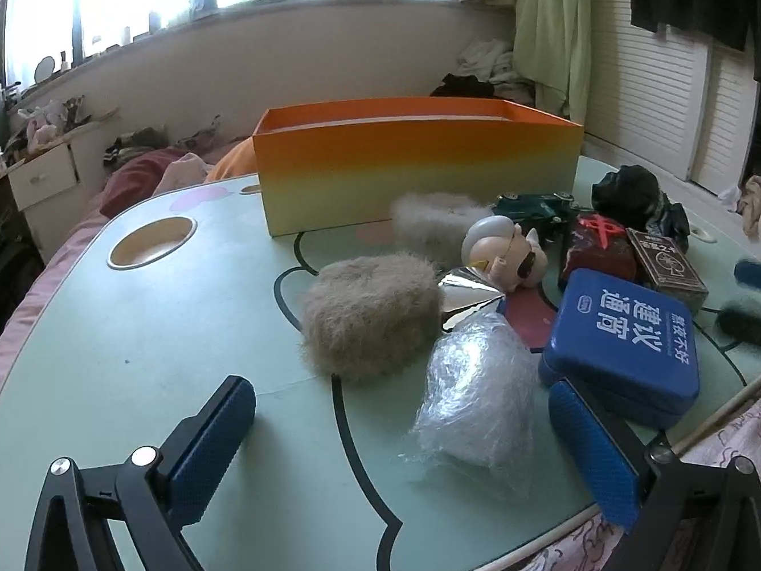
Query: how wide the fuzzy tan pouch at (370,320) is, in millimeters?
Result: 51 mm
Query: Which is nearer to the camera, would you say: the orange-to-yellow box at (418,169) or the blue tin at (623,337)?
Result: The blue tin
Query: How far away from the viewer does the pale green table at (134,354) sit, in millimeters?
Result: 128 mm
